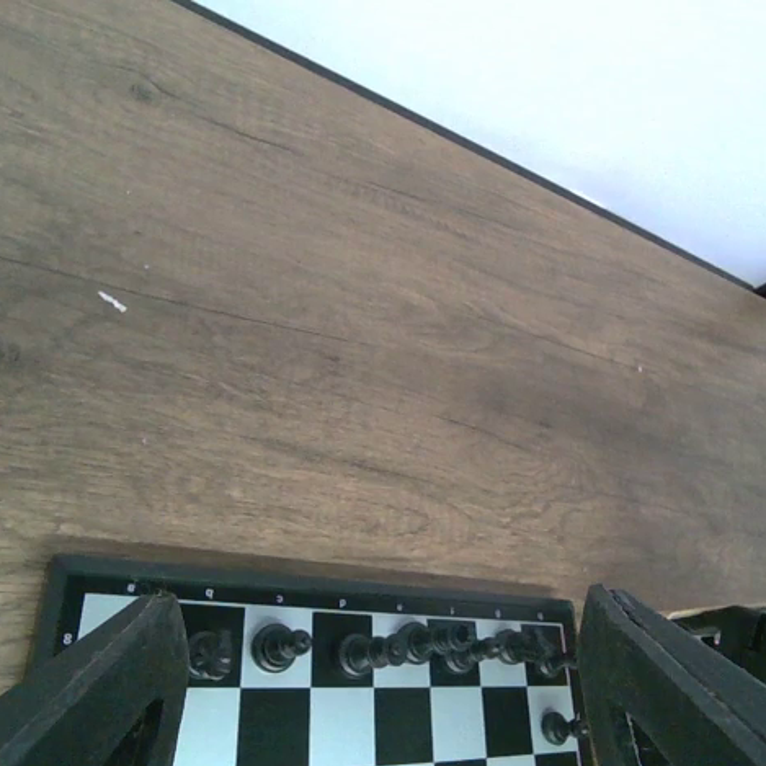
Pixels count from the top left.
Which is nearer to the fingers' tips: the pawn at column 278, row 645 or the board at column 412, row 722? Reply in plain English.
The nearer one: the pawn.
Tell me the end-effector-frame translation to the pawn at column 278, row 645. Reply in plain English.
Move 4.2 cm left, 12.7 cm down and 11.9 cm forward.
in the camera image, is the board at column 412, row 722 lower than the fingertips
Yes.
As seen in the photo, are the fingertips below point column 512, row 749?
No.
